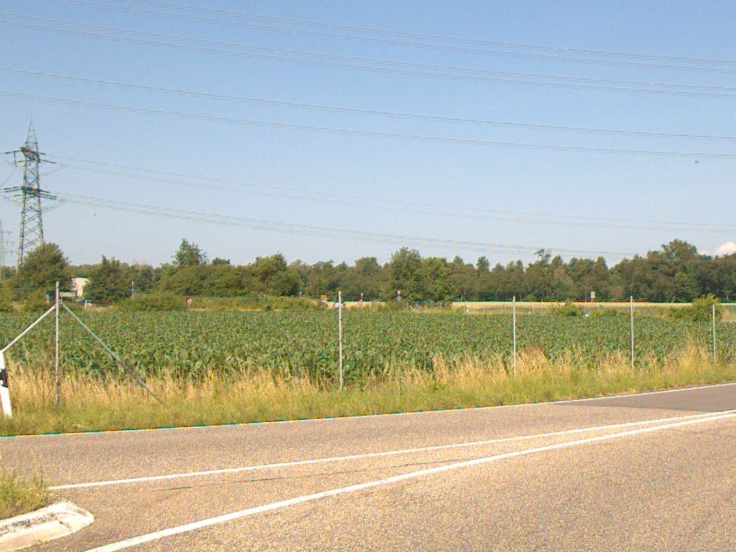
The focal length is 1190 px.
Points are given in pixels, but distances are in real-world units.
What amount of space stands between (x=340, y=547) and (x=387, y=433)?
783 cm

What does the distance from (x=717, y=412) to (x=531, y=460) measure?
288 inches

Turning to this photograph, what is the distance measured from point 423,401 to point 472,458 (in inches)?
284

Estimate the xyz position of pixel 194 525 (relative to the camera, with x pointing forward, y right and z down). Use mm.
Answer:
(8678, -1244, 1713)

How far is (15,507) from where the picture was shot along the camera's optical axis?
8.16m

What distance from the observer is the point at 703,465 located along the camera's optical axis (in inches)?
489

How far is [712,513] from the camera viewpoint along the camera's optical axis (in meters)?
9.40

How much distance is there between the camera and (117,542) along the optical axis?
7975 mm

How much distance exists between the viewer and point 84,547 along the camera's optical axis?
773 centimetres

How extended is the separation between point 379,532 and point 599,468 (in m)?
4.35

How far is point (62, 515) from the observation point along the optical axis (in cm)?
826

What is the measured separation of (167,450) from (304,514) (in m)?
4.97

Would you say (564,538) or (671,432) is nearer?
(564,538)

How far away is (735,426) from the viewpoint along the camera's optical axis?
16637 millimetres

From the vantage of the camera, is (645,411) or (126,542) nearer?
(126,542)

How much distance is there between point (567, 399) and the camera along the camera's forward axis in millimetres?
22278

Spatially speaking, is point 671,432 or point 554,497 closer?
point 554,497

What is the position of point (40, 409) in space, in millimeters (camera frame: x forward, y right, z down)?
(17173, -4586, 1786)

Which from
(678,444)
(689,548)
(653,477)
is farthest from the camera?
(678,444)

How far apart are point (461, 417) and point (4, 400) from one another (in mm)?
6513

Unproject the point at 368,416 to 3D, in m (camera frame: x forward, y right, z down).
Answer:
(18.72, 0.01, 2.10)

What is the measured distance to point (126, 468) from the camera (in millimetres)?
12211

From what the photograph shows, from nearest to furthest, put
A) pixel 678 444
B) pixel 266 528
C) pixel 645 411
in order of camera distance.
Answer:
pixel 266 528 → pixel 678 444 → pixel 645 411
